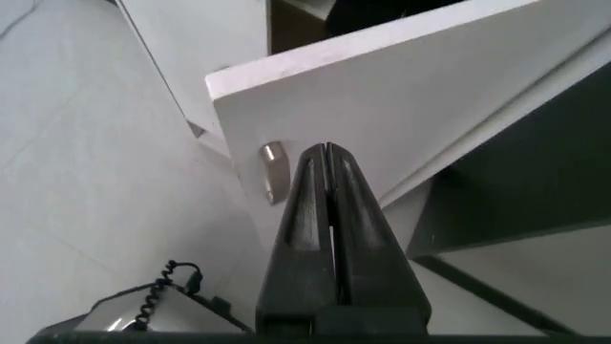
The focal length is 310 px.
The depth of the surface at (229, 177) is 1.00 metres.
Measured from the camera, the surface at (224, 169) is 1.00 metres away.
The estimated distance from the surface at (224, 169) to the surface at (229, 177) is 0.03 metres.
